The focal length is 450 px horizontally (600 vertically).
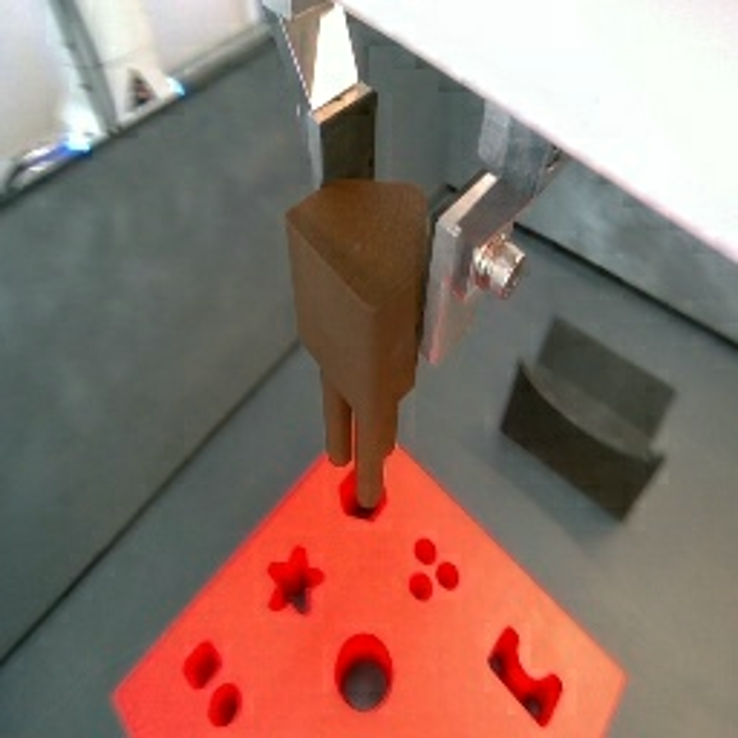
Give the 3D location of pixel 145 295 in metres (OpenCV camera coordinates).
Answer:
(-0.191, -0.051, 0.401)

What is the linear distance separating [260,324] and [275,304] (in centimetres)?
2.3

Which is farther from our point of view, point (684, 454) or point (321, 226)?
point (684, 454)

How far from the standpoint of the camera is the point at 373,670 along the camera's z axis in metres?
0.327

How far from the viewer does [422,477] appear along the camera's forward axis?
354mm

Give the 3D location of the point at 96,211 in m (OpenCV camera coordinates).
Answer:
(-0.224, -0.103, 0.381)

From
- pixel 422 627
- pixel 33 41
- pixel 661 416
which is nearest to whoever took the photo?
pixel 422 627

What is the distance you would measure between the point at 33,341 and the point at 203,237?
0.155 m

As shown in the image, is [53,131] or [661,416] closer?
[661,416]

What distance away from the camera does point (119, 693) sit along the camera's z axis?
28.1cm

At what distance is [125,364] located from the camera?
38.9 centimetres

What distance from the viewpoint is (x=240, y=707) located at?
0.277 m

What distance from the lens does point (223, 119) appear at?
0.447m

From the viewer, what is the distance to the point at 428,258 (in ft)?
0.395

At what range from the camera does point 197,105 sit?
43.4cm

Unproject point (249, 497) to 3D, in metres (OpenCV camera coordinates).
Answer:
(-0.099, 0.084, 0.403)

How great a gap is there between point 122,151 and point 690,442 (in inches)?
22.02

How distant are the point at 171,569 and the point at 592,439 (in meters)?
0.354

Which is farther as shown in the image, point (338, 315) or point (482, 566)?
point (482, 566)

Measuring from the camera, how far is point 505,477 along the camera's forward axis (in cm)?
40.9

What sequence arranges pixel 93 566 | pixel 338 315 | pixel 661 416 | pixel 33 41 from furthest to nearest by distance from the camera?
pixel 33 41
pixel 661 416
pixel 93 566
pixel 338 315

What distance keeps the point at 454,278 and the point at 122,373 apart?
35.9 centimetres

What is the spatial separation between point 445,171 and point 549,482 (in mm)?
360
